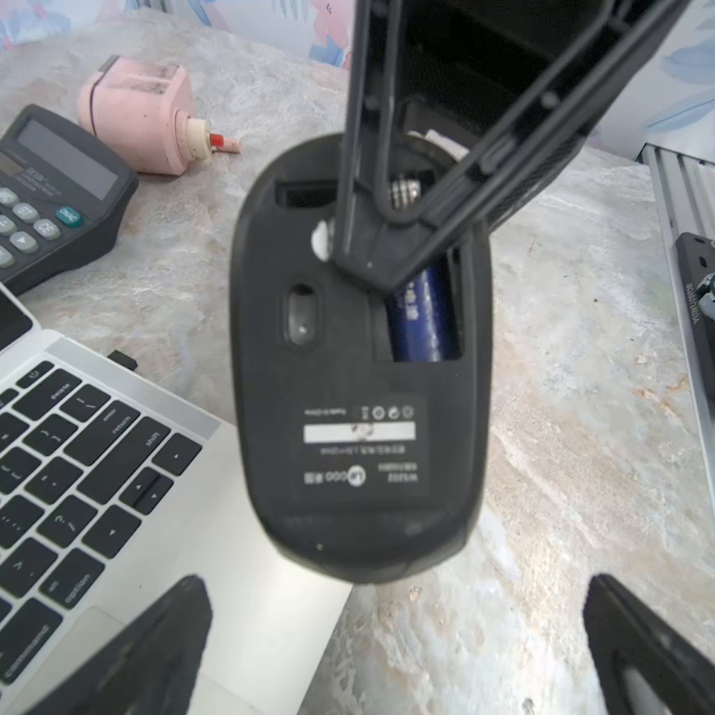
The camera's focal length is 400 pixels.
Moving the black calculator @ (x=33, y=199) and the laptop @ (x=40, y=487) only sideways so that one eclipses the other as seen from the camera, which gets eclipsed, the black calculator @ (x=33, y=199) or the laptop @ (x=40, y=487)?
The black calculator.
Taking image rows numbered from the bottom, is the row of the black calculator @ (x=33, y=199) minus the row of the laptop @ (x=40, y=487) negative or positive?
Positive.
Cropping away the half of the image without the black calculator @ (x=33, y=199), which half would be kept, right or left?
Left.
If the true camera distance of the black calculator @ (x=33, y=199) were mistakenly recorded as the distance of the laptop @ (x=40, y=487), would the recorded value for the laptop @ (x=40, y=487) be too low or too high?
Too high.
